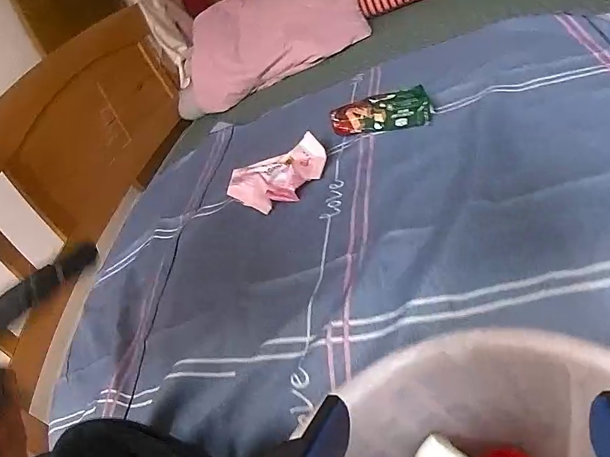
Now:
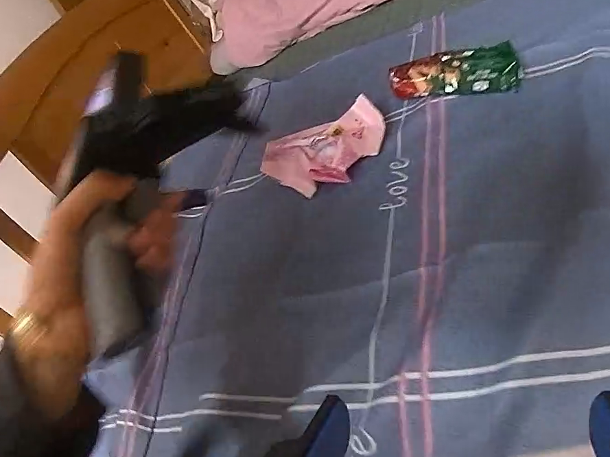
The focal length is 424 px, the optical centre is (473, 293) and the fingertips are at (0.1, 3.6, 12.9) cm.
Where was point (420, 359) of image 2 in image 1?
[343, 313]
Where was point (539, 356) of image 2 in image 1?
[427, 300]
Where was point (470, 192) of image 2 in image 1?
[386, 199]
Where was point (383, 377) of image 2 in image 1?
[316, 331]
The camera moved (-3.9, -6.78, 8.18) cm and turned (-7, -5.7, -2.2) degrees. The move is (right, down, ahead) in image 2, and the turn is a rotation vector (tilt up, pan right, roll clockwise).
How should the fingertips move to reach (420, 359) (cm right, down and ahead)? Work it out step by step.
Same point in image 1: (343, 313)
Lens distortion: small
Without the rotation = (343, 313) rotated by (7, 5.7, 2.2) degrees = (388, 257)
Disparity in y = 257 − 359 = -102 px
Pixels from centre = 257 − 293 = -36 px
Depth = (focal length × move down − pixels from centre × move ahead) / disparity = (424 × (-6.78) − (-36) × 8.18) / (-102) = (-2874.72 − (-294.48)) / (-102) = -2580.24 / (-102) = 25.3 cm
Right of the camera = (x − centre x) × depth / focal length = (420 − 473) × 25.3 / 424 = -3.2 cm
Down from the camera = (y − centre y) × depth / focal length = (359 − 293) × 25.3 / 424 = 3.9 cm
From the fingertips = (right, down, depth) − fingertips = (-3.2, 3.9, 25.3) − (0.1, 3.6, 12.9) = (-3.3, 0.3, 12.4) cm
Is that point where the fingertips would close? no
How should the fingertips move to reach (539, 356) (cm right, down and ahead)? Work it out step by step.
Same point in image 1: (427, 300)
Lens distortion: small
Without the rotation = (427, 300) rotated by (7, 5.7, 2.2) degrees = (470, 247)
Disparity in y = 247 − 356 = -109 px
Pixels from centre = 247 − 293 = -46 px
Depth = (focal length × move down − pixels from centre × move ahead) / disparity = (424 × (-6.78) − (-46) × 8.18) / (-109) = (-2874.72 − (-376.28)) / (-109) = -2498.44 / (-109) = 22.9 cm
Right of the camera = (x − centre x) × depth / focal length = (539 − 473) × 22.9 / 424 = 3.6 cm
Down from the camera = (y − centre y) × depth / focal length = (356 − 293) × 22.9 / 424 = 3.4 cm
From the fingertips = (right, down, depth) − fingertips = (3.6, 3.4, 22.9) − (0.1, 3.6, 12.9) = (3.5, -0.2, 10.0) cm
Is that point where the fingertips would close? no
